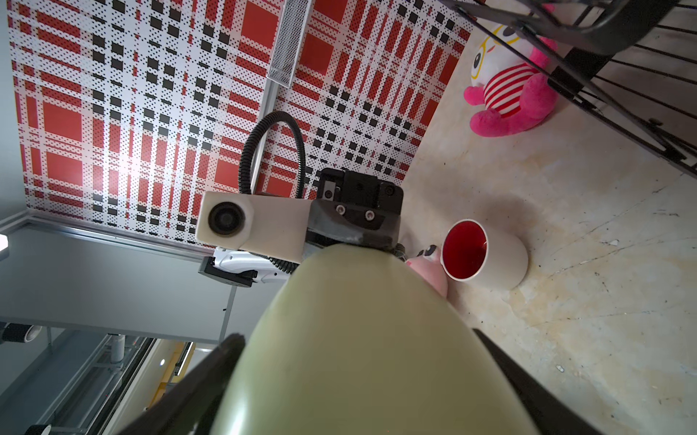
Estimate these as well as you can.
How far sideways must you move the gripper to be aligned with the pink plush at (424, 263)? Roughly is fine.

That's 13 cm right.

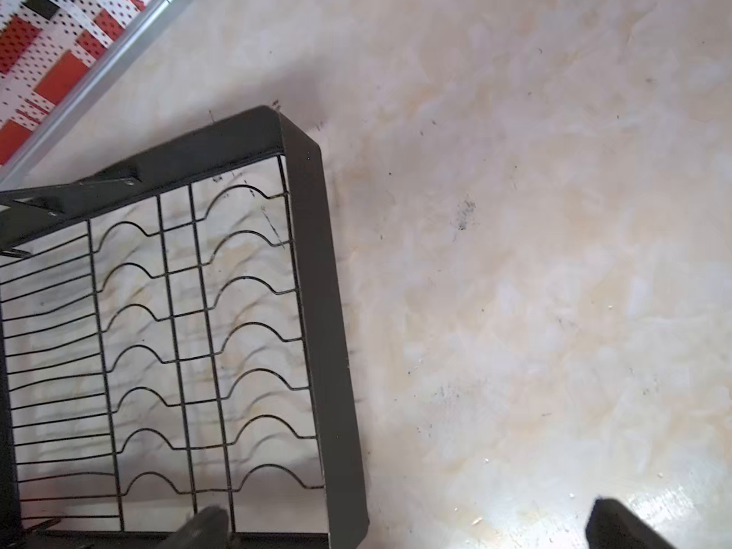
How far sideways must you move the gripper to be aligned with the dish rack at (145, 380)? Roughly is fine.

That's 24 cm left.

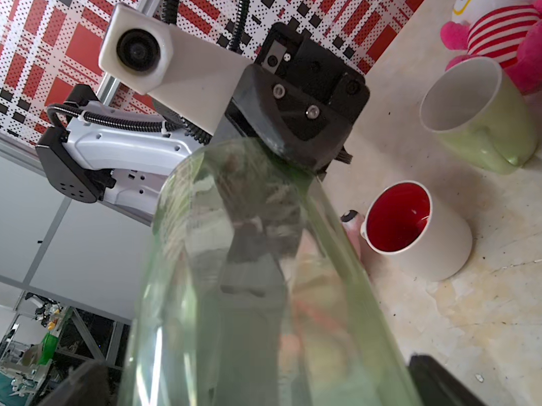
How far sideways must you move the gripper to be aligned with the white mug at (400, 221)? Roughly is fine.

That's 17 cm right.

